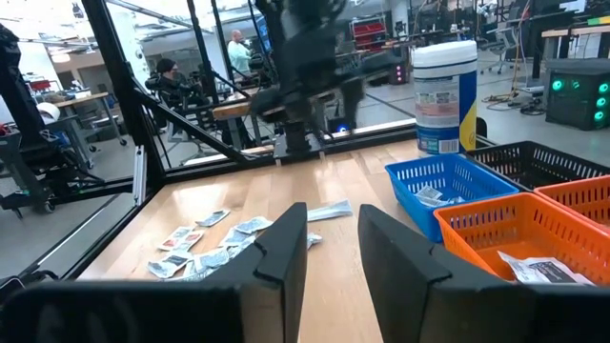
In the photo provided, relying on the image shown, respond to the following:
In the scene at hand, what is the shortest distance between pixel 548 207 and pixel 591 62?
9.945 ft

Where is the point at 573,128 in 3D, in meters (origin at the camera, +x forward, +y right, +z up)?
(2.448, 2.148, 0.358)

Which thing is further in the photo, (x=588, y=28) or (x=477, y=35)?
(x=477, y=35)

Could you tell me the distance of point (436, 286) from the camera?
57mm

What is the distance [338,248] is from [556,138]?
2.657m

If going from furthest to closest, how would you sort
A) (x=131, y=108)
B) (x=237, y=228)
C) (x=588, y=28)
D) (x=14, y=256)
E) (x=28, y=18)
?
(x=28, y=18), (x=588, y=28), (x=14, y=256), (x=131, y=108), (x=237, y=228)

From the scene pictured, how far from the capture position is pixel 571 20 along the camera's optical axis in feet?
8.889

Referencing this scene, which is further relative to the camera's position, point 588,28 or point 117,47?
point 588,28

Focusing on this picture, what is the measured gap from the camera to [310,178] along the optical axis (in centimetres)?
64.4

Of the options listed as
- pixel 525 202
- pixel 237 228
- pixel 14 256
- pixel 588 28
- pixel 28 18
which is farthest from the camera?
pixel 28 18

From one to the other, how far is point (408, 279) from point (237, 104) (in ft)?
5.620

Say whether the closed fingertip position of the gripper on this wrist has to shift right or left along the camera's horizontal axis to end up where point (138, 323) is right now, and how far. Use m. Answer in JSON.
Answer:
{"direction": "left", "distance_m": 0.029}

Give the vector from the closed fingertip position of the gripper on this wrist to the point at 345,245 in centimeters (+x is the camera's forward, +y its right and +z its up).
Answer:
(31.3, 4.5, -8.1)

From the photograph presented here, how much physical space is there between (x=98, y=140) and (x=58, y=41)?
1347 mm

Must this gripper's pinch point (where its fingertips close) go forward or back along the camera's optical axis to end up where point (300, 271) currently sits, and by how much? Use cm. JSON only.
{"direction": "back", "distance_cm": 2.7}

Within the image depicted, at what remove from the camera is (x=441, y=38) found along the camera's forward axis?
4.079 m

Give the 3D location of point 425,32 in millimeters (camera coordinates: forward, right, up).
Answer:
(4034, 1583, 1842)

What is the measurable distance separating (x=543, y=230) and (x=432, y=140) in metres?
0.273

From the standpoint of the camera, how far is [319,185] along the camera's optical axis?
1.994ft

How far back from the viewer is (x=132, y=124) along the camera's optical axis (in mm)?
652

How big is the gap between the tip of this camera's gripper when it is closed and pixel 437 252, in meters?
0.044

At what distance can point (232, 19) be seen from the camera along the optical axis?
2987mm

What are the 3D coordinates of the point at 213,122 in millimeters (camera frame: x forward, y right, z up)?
(1705, -504, 279)

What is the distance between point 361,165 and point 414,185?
0.571 ft

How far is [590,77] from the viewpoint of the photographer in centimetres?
230.3

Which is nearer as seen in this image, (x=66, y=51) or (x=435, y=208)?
(x=435, y=208)

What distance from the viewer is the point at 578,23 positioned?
265.0cm
